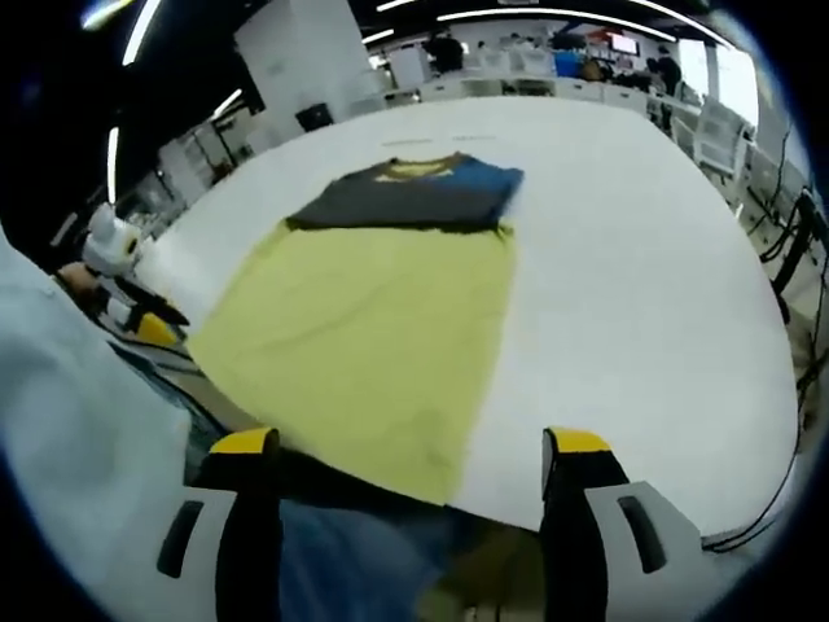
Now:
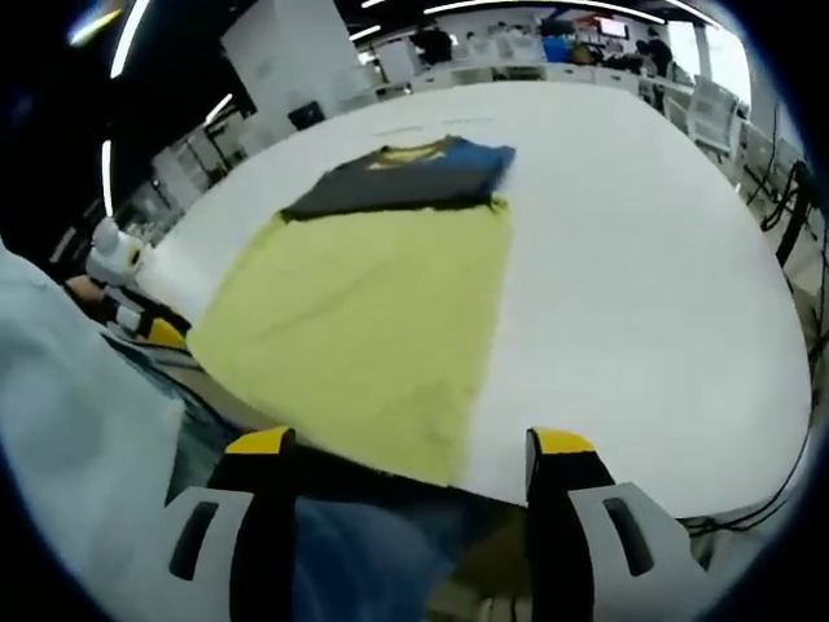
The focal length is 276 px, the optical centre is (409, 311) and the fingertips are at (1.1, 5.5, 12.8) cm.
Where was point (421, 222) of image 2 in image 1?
[428, 243]
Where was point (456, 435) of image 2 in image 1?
[455, 456]
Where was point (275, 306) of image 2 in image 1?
[280, 318]
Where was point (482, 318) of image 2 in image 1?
[485, 345]
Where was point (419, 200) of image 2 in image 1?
[426, 220]
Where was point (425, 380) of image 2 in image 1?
[427, 403]
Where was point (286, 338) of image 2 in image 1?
[292, 353]
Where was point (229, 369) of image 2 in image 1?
[233, 379]
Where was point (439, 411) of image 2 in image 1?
[440, 434]
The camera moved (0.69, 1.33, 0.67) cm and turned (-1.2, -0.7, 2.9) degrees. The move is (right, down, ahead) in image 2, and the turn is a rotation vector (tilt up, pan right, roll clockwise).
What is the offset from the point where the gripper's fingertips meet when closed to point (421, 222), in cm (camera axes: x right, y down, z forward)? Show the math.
In image 1: (428, 243)
Lens distortion: too large to triangulate
Estimated depth: about 26.5 cm
Right of the camera: about 1.2 cm
Down from the camera: about -8.9 cm
From the fingertips = (right, down, depth) - fingertips = (1.2, -8.9, 26.5) - (1.1, 5.5, 12.8) = (0.1, -14.4, 13.7) cm
If I closed now, would that point be between the fingertips? no
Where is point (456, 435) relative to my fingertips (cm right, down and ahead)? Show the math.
In image 1: (455, 456)
Lens distortion: too large to triangulate
Estimated depth: about 13.7 cm
Right of the camera: about 2.6 cm
Down from the camera: about 6.7 cm
From the fingertips = (right, down, depth) - fingertips = (2.6, 6.7, 13.7) - (1.1, 5.5, 12.8) = (1.5, 1.2, 0.9) cm
If I closed now, would that point be between the fingertips? maybe
